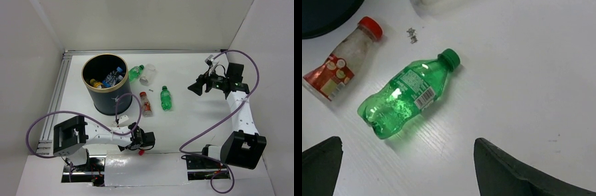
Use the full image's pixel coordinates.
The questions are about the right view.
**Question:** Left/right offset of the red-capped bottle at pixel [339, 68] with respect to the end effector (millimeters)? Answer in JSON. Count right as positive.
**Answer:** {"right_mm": -110}

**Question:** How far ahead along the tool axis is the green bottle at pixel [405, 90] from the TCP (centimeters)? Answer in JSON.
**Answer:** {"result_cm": 15.6}

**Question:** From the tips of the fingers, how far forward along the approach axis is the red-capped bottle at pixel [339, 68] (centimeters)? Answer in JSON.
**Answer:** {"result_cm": 21.1}

